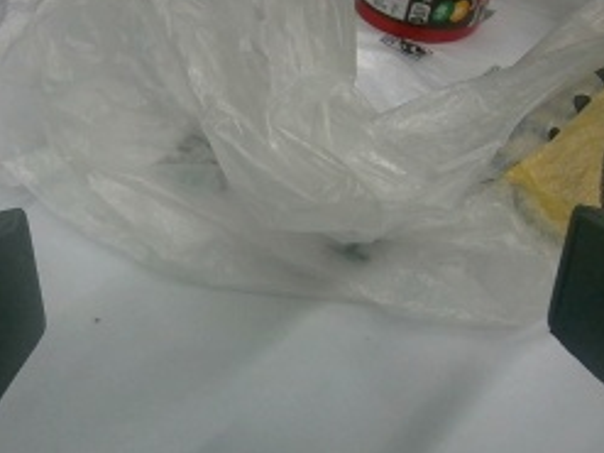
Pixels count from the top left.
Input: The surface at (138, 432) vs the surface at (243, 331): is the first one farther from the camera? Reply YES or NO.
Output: NO
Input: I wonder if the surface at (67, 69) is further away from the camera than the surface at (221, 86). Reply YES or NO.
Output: YES
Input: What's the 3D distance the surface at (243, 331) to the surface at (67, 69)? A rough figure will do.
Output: 11cm
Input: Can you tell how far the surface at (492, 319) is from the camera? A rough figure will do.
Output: 16cm
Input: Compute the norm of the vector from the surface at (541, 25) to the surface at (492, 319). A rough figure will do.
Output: 20cm
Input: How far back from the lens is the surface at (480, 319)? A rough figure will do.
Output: 16cm
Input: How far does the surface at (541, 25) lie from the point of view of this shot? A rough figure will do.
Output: 30cm
